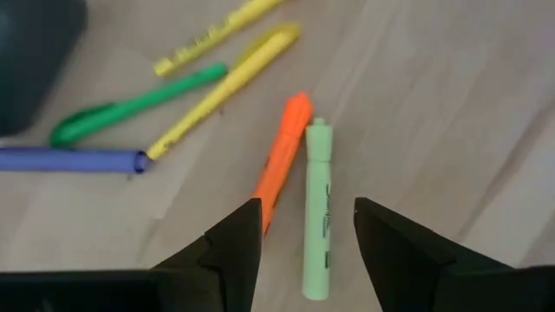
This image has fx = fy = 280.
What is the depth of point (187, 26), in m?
0.204
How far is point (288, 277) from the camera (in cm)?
21.1
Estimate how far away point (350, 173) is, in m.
0.206
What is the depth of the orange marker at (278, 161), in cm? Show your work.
True size: about 1.6 cm
Edge pixels: (268, 158), (290, 166)
Size in pixels = sqrt((290 - 268)^2 + (166 - 158)^2) = 23 px
Depth = focal length * true size / size in pixels = 280 * 1.6 / 23 = 19.5 cm
